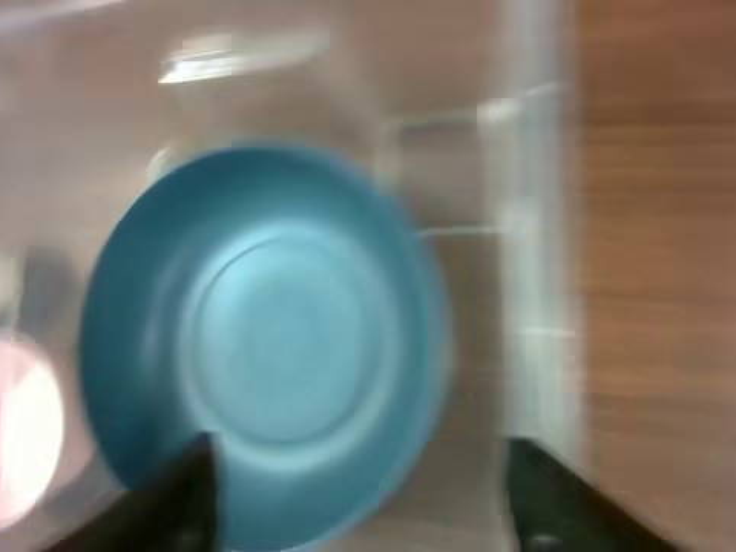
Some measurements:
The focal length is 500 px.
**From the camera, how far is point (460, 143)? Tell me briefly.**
Point (460, 143) appears at a camera distance of 12.1 in.

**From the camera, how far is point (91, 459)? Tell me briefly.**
Point (91, 459) appears at a camera distance of 13.5 in.

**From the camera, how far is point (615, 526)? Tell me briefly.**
Point (615, 526) appears at a camera distance of 2.3 in.

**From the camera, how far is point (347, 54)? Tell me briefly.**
Point (347, 54) appears at a camera distance of 13.2 in.

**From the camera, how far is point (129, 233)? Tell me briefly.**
Point (129, 233) appears at a camera distance of 11.1 in.

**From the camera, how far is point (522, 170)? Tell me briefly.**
Point (522, 170) appears at a camera distance of 11.6 in.

